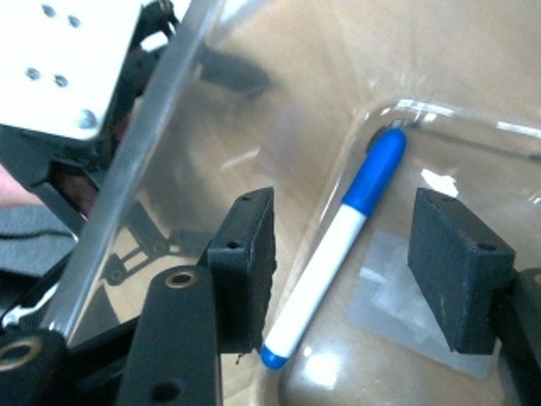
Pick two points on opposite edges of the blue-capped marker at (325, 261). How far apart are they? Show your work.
Real span ≈ 13.9 cm
Edge pixels: (267, 366), (399, 130)
Apparent span = √((399 - 267)² + (366 - 130)²) = 270 px
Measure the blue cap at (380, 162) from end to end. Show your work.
Real span ≈ 4.8 cm
Edge pixels: (355, 208), (399, 129)
Apparent span = √((399 - 355)² + (208 - 129)²) = 90 px
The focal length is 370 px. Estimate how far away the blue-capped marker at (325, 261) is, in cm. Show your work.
Depth = focal length × real span / apparent span = 370 × 13.9 / 270 = 19.0 cm
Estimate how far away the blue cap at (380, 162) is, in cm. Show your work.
Depth = focal length × real span / apparent span = 370 × 4.8 / 90 = 19.7 cm
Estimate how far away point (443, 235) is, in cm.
8.8
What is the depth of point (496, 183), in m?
0.188
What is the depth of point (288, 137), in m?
0.225
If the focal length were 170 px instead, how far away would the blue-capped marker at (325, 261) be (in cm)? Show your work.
Depth = focal length × real span / apparent span = 170 × 13.9 / 270 = 8.8 cm
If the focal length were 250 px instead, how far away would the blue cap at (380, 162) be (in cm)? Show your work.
Depth = focal length × real span / apparent span = 250 × 4.8 / 90 = 13.3 cm
